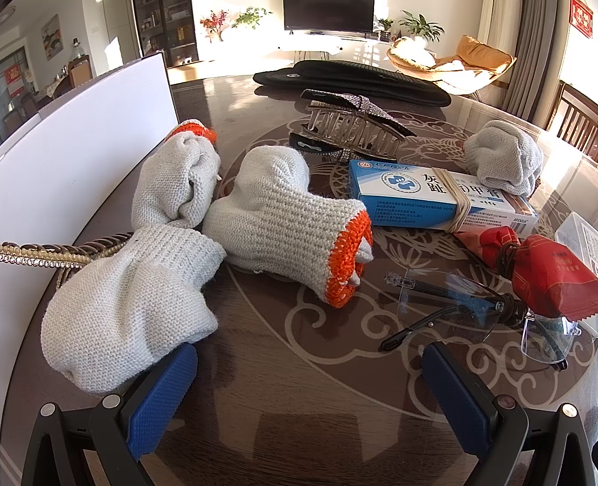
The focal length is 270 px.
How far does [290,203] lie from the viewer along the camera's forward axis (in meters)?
0.117

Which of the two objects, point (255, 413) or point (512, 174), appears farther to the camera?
point (512, 174)

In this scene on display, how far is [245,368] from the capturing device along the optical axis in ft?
0.354

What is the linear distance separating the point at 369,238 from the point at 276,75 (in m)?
0.369

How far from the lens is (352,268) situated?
10.2cm

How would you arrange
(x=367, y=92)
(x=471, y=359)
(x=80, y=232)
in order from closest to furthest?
(x=471, y=359) < (x=80, y=232) < (x=367, y=92)

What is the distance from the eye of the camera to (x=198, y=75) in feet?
7.367

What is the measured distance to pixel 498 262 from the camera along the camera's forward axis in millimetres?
116

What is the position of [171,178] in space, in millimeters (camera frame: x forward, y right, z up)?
(118, -62, 33)

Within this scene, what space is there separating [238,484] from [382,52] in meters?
2.854

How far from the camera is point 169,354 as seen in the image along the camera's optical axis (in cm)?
8.5

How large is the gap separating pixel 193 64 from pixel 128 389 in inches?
119.29

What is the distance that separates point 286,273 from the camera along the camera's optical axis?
12.5 centimetres

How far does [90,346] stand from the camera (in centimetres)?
6.6

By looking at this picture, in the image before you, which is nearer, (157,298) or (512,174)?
(157,298)

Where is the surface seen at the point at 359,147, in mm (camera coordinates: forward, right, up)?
(196, 46, 75)

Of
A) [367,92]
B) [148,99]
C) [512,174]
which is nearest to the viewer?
[512,174]

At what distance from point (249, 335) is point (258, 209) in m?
0.059

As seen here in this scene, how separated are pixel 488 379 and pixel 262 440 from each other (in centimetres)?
11.1

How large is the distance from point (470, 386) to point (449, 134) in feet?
0.956

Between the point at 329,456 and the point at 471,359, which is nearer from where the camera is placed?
the point at 329,456

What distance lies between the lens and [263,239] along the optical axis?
12.0 cm

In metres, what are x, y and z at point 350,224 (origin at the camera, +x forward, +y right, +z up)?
(0.105, 0.020, 0.008)
